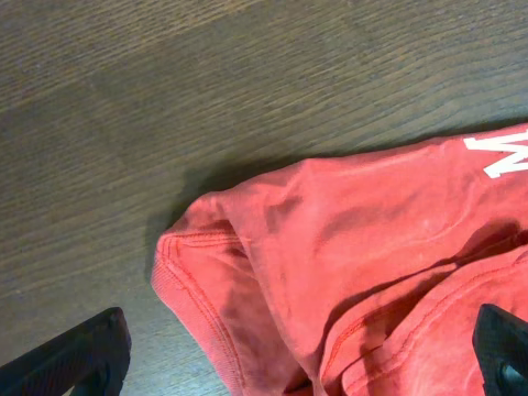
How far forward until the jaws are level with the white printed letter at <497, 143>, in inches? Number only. 5
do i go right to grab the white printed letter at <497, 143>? Yes
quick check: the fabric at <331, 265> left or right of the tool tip right
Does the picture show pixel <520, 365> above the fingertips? No
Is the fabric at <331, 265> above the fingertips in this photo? Yes
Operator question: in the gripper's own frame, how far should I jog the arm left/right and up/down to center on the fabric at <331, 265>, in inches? 1 right; 2 down
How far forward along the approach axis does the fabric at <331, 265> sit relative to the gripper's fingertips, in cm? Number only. 10
